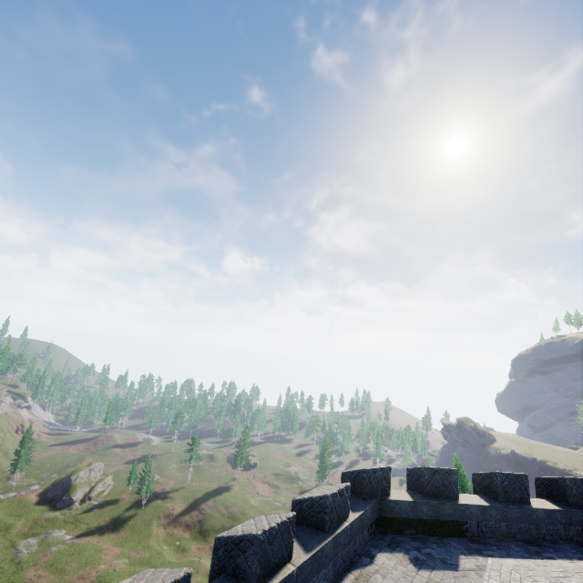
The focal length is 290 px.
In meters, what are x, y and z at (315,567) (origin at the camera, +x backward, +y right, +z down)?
(-6.93, 0.57, 6.55)

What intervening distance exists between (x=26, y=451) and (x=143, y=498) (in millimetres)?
28264

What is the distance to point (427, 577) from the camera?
8.09 m

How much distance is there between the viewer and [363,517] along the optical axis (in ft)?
30.0

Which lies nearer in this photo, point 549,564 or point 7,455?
point 549,564

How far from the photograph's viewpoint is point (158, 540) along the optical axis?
5606cm

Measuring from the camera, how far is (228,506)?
66938 mm

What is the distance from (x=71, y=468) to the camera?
2931 inches

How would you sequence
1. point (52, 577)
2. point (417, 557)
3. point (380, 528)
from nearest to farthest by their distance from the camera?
1. point (417, 557)
2. point (380, 528)
3. point (52, 577)

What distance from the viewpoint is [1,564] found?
141 ft

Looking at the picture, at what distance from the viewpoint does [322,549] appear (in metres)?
7.22

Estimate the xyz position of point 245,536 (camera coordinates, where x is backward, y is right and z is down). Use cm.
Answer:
(-596, -94, 502)

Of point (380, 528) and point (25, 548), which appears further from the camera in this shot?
point (25, 548)

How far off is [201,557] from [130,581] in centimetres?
6607

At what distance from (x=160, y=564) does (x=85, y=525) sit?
18678 mm

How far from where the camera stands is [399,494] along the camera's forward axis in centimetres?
1088

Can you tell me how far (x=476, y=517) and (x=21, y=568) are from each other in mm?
64431

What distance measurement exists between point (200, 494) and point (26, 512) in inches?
1302

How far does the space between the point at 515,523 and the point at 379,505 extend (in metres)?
5.25

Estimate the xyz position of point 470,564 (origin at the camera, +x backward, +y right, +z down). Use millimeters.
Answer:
(-8883, 5455, 8314)

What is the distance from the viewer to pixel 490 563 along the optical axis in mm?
7285

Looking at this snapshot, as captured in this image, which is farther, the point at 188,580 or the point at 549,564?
the point at 549,564

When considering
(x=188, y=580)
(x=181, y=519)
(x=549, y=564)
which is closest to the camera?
(x=188, y=580)
